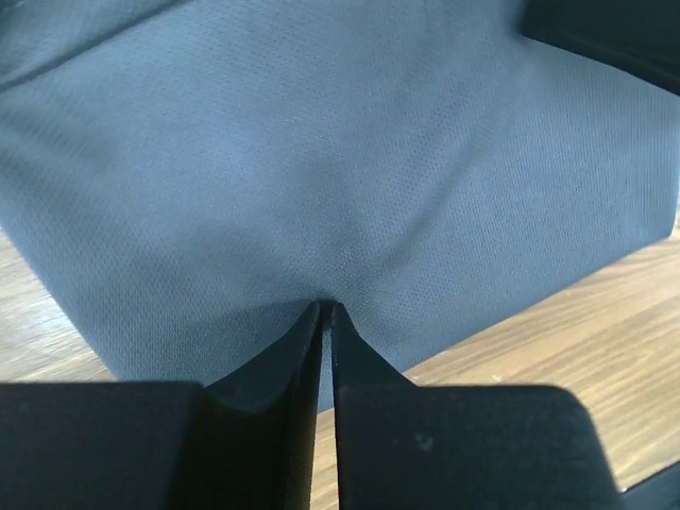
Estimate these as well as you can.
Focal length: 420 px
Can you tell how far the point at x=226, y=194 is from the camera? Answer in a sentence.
The point at x=226, y=194 lies at roughly 12.5 centimeters from the camera.
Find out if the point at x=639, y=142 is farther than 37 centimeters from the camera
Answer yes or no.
no
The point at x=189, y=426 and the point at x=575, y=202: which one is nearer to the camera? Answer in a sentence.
Comparing the point at x=189, y=426 and the point at x=575, y=202, the smaller distance from the camera belongs to the point at x=189, y=426.
